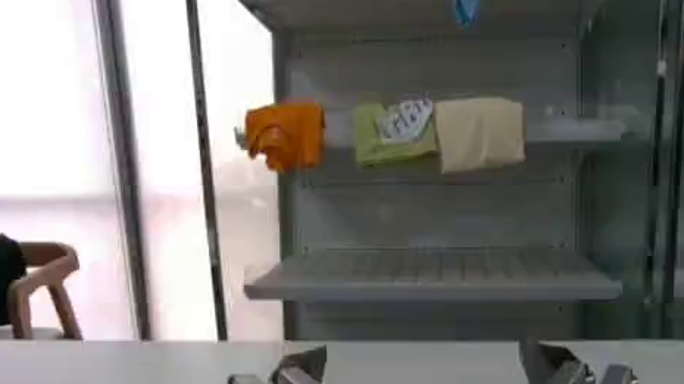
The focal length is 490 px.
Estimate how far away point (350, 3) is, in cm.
117.2
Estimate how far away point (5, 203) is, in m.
1.888
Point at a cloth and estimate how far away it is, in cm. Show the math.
Pixel: (478, 122)
Opposite edges: (439, 138), (522, 127)
Span in pixels = √((522 − 439)² + (138 − 127)²) = 84 px
Actual span ≈ 18.5 cm
Depth = focal length × actual span ÷ span in pixels = 490 × 18.5 ÷ 84 = 107.9 cm
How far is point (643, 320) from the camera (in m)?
1.047
